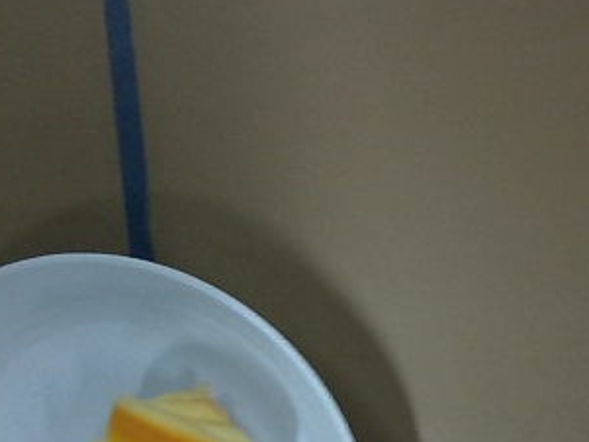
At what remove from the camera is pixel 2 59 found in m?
0.36

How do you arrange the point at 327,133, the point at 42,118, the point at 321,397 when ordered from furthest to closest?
the point at 42,118 → the point at 327,133 → the point at 321,397

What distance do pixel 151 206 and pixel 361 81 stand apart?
91 millimetres

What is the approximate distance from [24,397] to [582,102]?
0.774ft

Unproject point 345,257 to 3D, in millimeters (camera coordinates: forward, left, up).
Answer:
(325, -18, -13)

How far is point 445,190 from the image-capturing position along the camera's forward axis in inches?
12.34

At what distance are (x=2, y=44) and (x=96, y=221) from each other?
7.3 cm

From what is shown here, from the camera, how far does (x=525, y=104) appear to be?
0.997 feet

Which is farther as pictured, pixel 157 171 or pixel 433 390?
pixel 157 171

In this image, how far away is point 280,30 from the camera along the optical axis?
0.33 m

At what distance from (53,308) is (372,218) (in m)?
0.12

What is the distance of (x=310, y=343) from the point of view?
1.088 feet

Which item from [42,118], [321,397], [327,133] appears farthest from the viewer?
[42,118]

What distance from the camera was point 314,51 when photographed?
1.065ft

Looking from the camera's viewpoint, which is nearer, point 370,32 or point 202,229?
point 370,32

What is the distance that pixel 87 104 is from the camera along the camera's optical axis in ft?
1.15

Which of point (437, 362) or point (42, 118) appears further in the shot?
point (42, 118)

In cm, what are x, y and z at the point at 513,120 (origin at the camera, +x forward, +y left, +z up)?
(30.5, -7.4, 3.4)

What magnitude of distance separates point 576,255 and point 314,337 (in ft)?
0.32

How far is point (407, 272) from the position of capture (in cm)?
31.9

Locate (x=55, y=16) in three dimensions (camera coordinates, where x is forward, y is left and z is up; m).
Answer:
(0.352, 0.085, 0.073)

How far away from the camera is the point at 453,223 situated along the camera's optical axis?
0.31m
